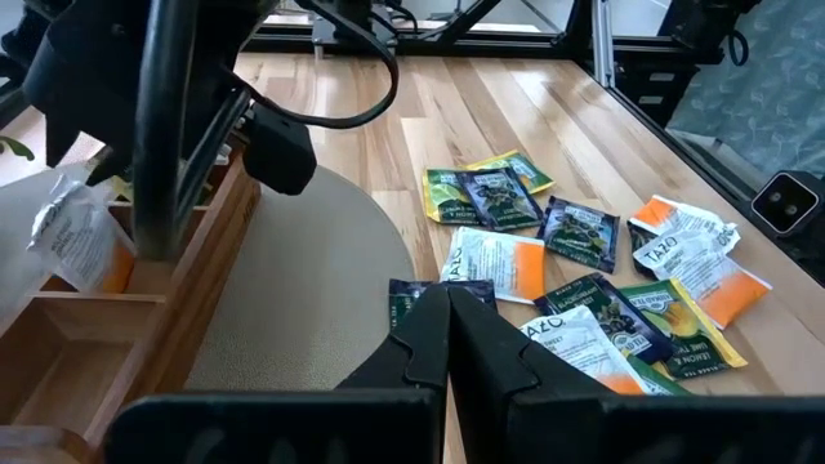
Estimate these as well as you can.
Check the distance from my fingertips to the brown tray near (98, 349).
9.5 in.
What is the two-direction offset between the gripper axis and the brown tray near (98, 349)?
Left by 7.7 in and down by 3.5 in.
